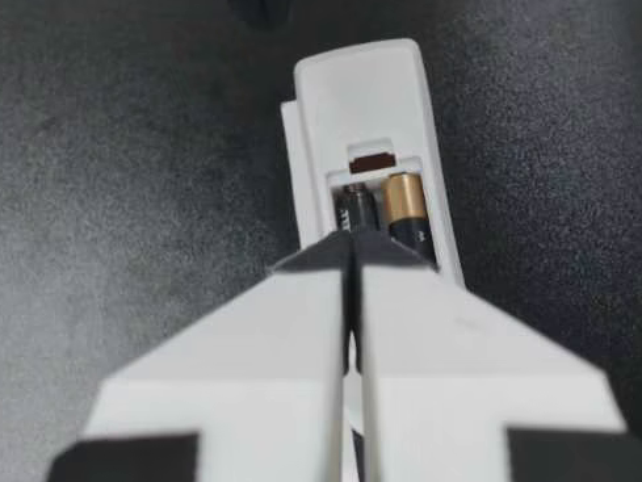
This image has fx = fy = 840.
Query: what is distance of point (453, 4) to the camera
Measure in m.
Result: Its depth is about 0.327 m.
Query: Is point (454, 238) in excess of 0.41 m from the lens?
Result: nope
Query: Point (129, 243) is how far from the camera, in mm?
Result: It's about 311 mm away.
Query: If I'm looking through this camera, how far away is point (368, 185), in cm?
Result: 28.3 cm or so.
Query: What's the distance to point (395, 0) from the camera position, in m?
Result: The camera is 0.332 m from point (395, 0).
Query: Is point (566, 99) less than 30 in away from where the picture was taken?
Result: yep
